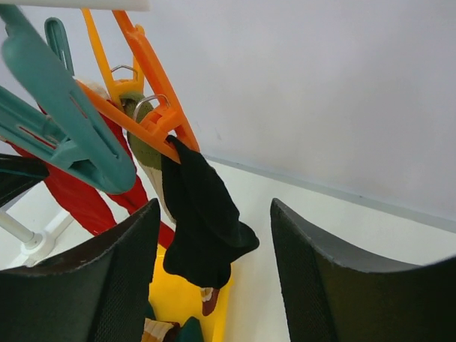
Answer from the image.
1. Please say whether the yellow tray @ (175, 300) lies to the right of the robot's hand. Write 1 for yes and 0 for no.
0
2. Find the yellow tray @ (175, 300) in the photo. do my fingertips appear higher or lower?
higher
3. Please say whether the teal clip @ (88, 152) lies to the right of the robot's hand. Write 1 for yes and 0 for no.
0
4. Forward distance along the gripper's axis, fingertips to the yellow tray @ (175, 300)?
2.4 inches
